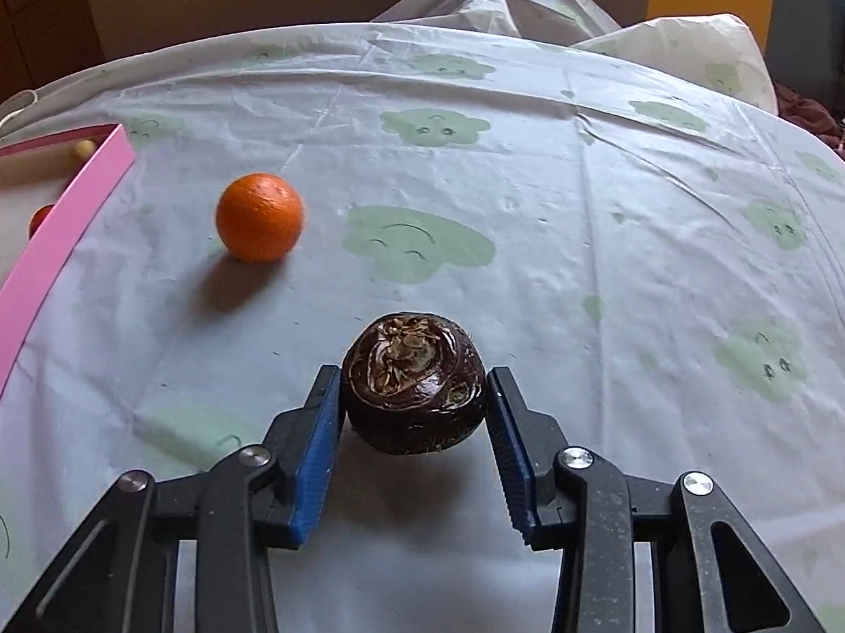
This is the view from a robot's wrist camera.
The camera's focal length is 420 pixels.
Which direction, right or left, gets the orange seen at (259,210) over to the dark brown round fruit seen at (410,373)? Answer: right
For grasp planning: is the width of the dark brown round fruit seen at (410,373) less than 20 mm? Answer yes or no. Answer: no
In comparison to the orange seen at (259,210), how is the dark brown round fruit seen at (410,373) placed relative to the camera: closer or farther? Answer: closer
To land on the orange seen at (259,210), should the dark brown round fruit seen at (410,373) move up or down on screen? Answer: up
